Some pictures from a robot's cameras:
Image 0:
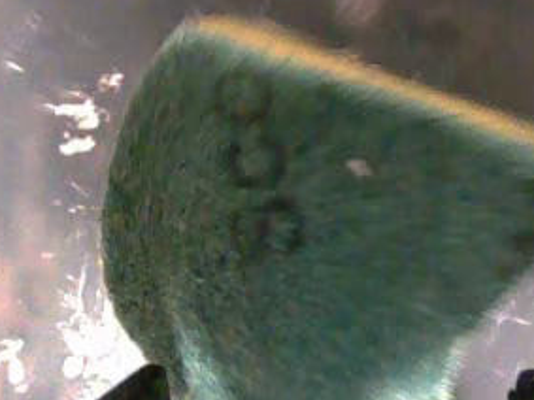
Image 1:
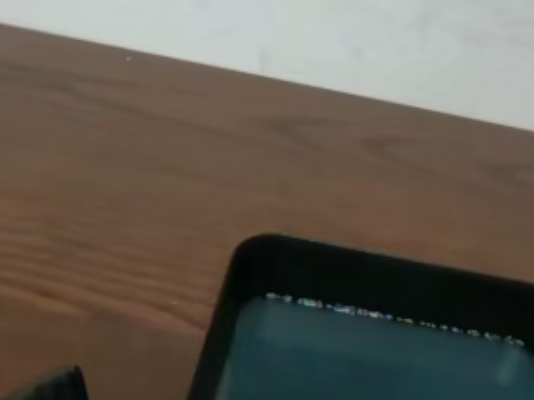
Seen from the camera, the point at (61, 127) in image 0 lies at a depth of 11.0 cm.
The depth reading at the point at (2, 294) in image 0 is 11.9 cm.
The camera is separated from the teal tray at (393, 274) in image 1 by 31.9 cm.
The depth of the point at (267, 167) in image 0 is 10.2 cm.
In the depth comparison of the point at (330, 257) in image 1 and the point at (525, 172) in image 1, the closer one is the point at (330, 257) in image 1.
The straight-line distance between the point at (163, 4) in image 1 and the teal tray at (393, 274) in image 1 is 36.6 cm.
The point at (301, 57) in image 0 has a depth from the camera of 10.1 cm.
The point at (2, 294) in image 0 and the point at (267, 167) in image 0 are 5.7 cm apart.
